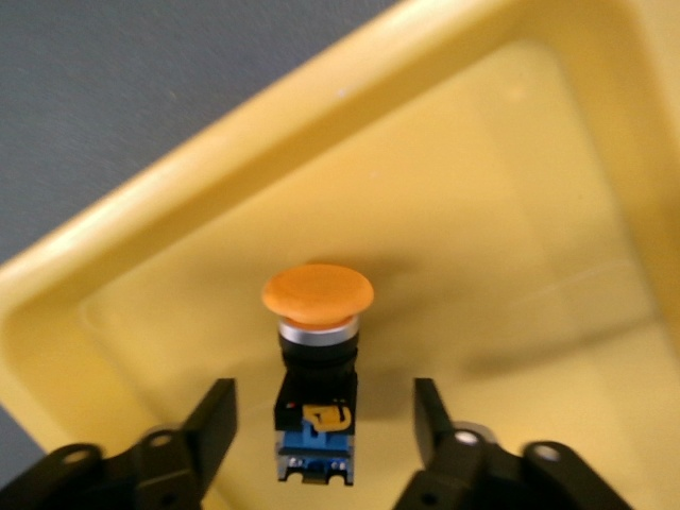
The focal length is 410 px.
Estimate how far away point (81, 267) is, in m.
0.15
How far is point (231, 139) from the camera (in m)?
0.12
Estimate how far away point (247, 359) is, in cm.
17.9
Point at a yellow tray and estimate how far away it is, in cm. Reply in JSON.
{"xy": [475, 153], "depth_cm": 14.7}
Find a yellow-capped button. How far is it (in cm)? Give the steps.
Location: (317, 296)
Edge pixels: (262, 296), (373, 296)
Apparent size = 373 - 262 = 111 px
True size ≈ 3.6 cm
Distance from the camera = focal length * true size / apparent size = 410 * 3.6 / 111 = 13.3 cm
